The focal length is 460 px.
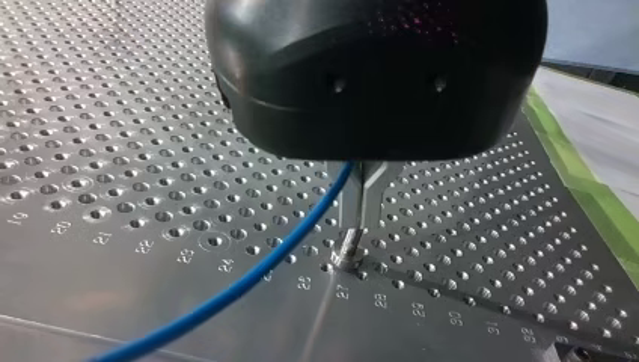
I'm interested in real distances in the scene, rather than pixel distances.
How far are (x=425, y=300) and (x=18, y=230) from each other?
0.20m

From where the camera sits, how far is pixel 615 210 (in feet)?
1.26

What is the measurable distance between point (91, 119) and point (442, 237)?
0.24m

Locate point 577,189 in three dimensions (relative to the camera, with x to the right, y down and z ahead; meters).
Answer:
(0.221, -0.005, 0.401)

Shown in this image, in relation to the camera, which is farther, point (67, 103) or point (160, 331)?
point (67, 103)

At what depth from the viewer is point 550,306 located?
10.37 inches

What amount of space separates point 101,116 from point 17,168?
0.07 metres

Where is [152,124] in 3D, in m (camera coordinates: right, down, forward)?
(-0.118, -0.049, 0.316)

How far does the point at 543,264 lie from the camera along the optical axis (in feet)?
0.96

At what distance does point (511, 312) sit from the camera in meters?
0.25

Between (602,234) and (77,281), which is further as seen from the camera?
(602,234)

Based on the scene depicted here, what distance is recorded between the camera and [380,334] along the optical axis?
21.5cm

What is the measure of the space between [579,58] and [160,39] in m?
0.73

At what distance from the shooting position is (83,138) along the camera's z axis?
11.18 inches

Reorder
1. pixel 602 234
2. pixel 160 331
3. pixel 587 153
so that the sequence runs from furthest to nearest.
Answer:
pixel 587 153, pixel 602 234, pixel 160 331

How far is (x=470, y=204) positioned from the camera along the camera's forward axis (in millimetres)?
335

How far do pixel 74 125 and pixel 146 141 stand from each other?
4.5 centimetres

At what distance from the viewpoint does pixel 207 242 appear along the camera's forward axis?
0.775ft

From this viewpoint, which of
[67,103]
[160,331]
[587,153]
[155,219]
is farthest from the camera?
[587,153]

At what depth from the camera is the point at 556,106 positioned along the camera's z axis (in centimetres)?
60.1

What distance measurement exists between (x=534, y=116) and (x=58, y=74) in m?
0.48

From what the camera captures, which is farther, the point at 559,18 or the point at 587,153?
the point at 559,18

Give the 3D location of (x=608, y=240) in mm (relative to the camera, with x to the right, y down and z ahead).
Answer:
(209, 33, 339)
